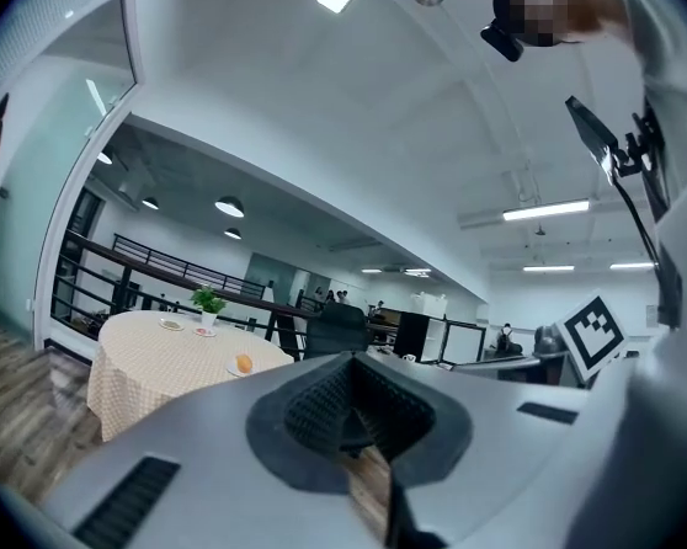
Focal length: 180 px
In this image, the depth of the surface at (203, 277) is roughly 5.6 meters.
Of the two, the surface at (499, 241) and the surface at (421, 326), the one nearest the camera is the surface at (421, 326).
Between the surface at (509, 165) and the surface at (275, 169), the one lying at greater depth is the surface at (509, 165).
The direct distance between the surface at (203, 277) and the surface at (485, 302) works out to 9.2 meters.
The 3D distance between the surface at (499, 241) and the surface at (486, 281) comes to 1.6 meters.
